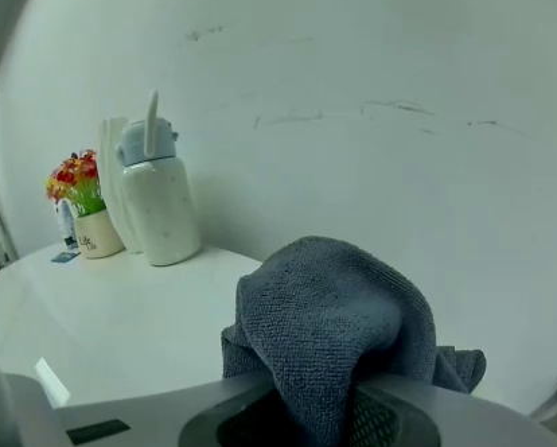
Q: depth of pixel (215, 191)
A: The depth of pixel (215, 191) is 316 mm.
Q: Say the depth of pixel (377, 143).
A: The camera's distance to pixel (377, 143) comes out to 222 mm.
Q: Pixel (214, 230) or pixel (293, 393), which one's closer?
A: Comparing how far pixel (293, 393) and pixel (214, 230) are from the camera, the nearer is pixel (293, 393).
Q: Let me know whether pixel (283, 369) is farther from the camera than 30 mm.
A: yes
Q: What distance is pixel (228, 403) from the camera at?
A: Relative to the camera, pixel (228, 403) sits at a depth of 54 mm.
Q: Say how far pixel (377, 143) is from pixel (283, 369).
A: From pixel (377, 143) to pixel (283, 369) it is 247 mm.
Q: How far is pixel (411, 251) from me, looking through this camera?
A: Measured from the camera, pixel (411, 251) is 239 mm away.
